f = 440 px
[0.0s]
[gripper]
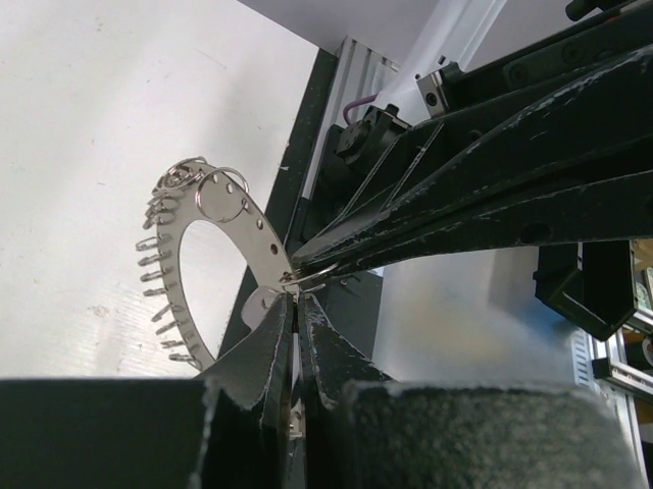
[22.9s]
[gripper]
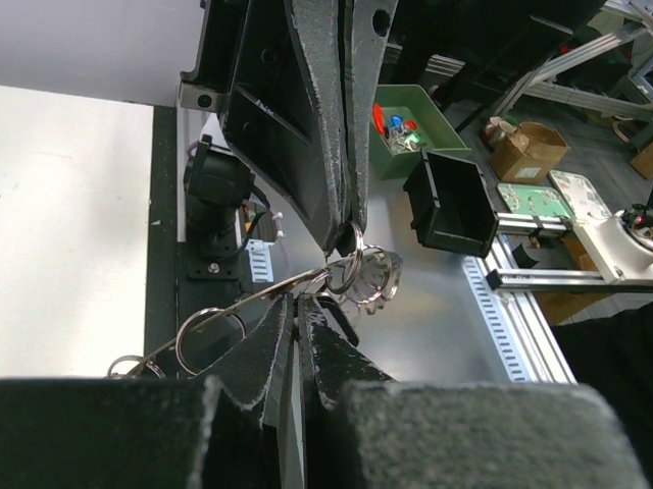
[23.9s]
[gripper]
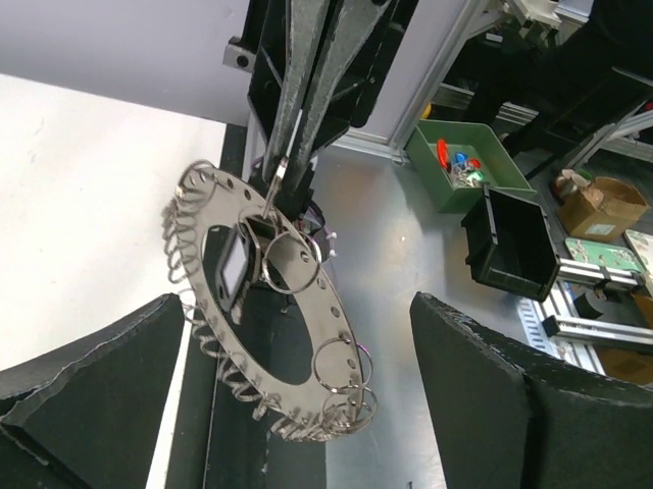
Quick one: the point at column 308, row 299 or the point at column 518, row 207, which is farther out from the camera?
point at column 518, row 207
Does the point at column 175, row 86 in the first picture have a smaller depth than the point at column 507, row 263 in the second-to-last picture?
yes
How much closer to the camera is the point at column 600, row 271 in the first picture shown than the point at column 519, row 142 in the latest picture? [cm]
128.4
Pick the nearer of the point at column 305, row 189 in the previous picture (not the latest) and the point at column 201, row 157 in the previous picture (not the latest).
point at column 305, row 189 in the previous picture (not the latest)
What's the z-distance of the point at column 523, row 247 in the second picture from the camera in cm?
81.4
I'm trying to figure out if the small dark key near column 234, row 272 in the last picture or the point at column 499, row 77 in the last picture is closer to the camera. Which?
small dark key near column 234, row 272 in the last picture
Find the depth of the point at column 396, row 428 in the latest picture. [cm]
53.2
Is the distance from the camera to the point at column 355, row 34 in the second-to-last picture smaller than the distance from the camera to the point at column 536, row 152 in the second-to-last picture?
yes
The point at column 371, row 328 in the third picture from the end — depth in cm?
51.3
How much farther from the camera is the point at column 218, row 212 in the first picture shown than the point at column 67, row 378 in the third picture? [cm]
9.4
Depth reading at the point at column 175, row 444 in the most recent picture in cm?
43.9
